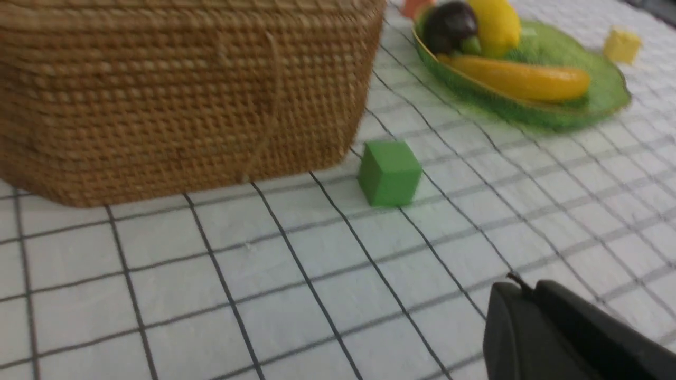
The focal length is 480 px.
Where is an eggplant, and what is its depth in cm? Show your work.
Pixel: (451, 24)
Edge pixels: (423, 28), (477, 27)
Span in the image = √((477 − 423)² + (28 − 27)²) = 54 px
True span ≈ 6.1 cm
Depth = focal length × true span ÷ span in the image = 480 × 6.1 ÷ 54 = 54.2 cm
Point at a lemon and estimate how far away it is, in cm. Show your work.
Pixel: (494, 48)
Edge pixels: (478, 30), (519, 19)
Span in the image = √((519 − 478)² + (30 − 19)²) = 42 px
True span ≈ 5.0 cm
Depth = focal length × true span ÷ span in the image = 480 × 5.0 ÷ 42 = 57.1 cm
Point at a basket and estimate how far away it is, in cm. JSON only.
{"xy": [175, 96], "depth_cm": 27.7}
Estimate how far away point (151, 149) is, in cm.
29.0
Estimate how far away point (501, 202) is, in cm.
39.1
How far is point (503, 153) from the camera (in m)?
0.448
